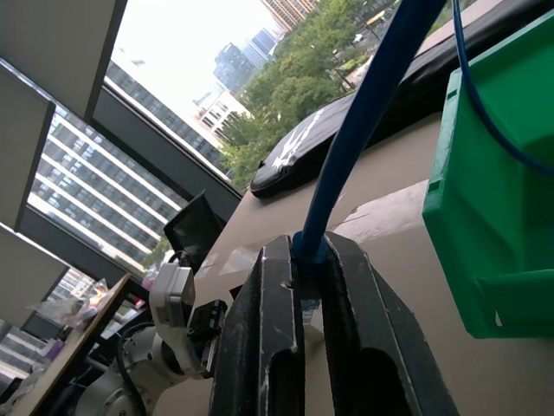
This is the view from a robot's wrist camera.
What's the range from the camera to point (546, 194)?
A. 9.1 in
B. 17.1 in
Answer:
A.
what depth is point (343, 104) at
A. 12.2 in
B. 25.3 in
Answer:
B.
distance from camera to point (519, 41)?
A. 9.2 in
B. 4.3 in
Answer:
A.
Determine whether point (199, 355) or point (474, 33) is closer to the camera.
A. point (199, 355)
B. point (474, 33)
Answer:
A.
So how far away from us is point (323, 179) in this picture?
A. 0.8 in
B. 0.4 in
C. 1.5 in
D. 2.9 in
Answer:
D.
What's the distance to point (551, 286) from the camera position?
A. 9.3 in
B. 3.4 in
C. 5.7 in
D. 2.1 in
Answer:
C.
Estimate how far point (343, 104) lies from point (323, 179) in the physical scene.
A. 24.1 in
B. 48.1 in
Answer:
A.
